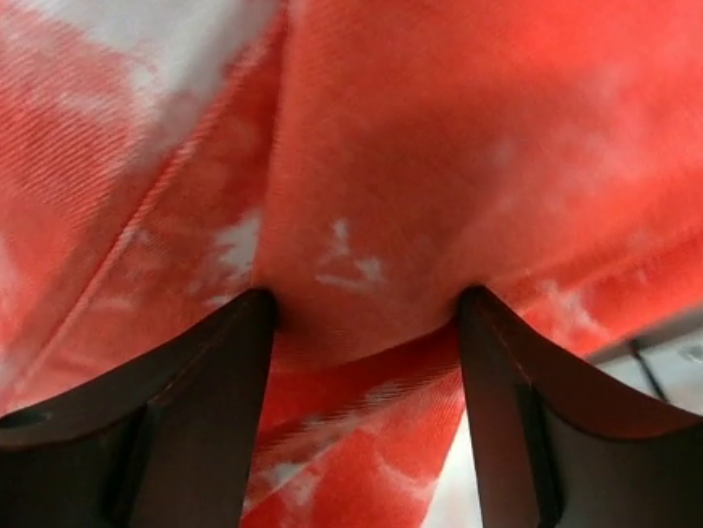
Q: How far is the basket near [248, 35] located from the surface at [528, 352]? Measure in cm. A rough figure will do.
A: No basket in view, so I can't say.
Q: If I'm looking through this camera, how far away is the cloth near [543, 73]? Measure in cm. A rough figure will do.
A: 10 centimeters.
